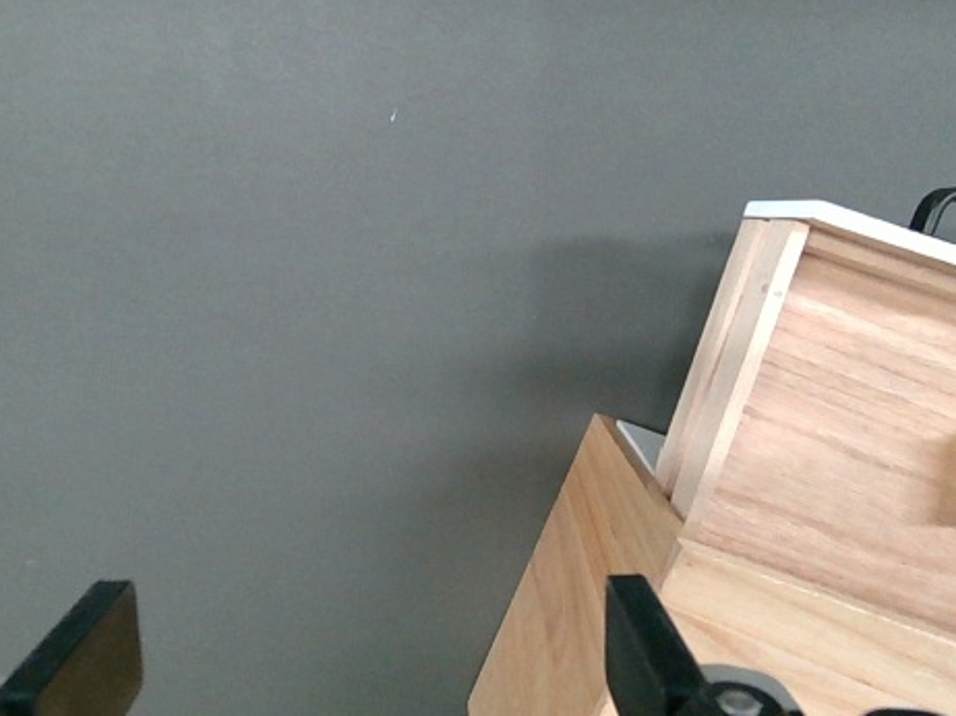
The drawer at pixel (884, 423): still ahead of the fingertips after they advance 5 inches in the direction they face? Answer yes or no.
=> Yes.
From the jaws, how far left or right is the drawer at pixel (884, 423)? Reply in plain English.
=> Measured sideways from the fingers, the position of the drawer at pixel (884, 423) is 10.5 inches right.
